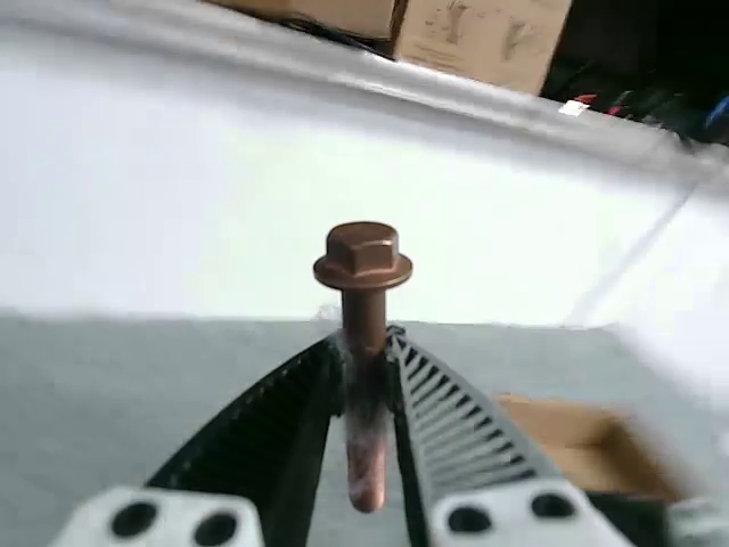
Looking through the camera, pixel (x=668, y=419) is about 0.665 m away.
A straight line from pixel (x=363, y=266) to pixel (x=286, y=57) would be 0.429 m long.
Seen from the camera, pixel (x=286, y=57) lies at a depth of 0.482 m.
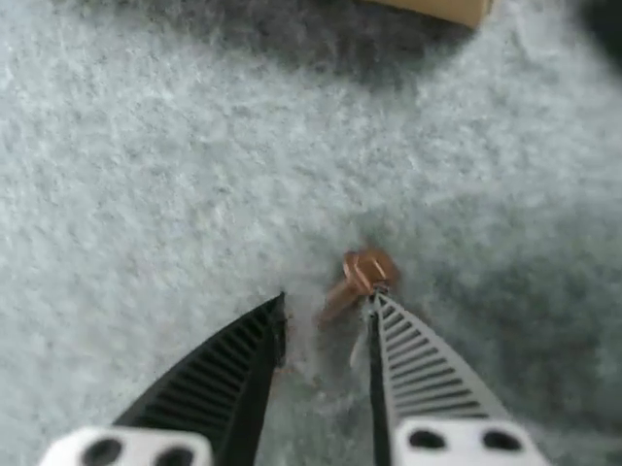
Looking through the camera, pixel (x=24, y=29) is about 0.175 m away.
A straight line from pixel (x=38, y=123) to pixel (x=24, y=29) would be 0.037 m long.
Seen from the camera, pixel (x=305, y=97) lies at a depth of 0.138 m.
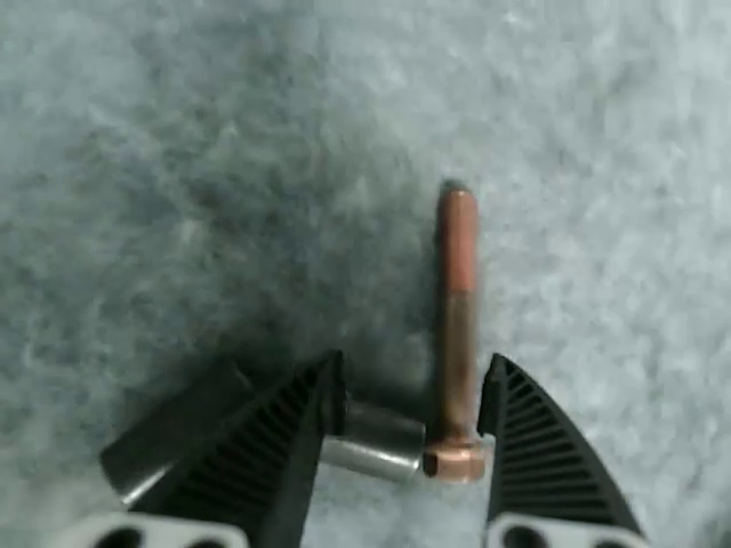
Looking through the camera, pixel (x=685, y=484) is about 0.151 m away.
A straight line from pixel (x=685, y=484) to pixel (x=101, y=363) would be 0.162 m long.
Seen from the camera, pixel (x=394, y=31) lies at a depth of 0.142 m.
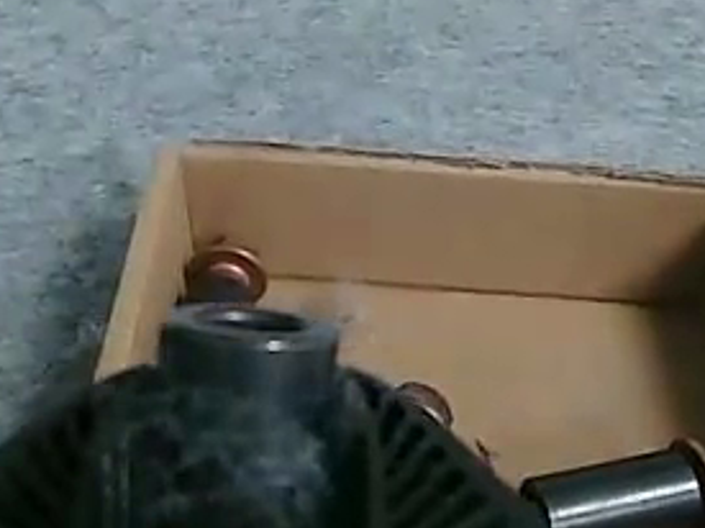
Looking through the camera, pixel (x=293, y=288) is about 0.296 m away.
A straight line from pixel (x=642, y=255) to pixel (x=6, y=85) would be 0.205 m long.
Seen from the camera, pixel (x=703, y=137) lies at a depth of 0.371 m.
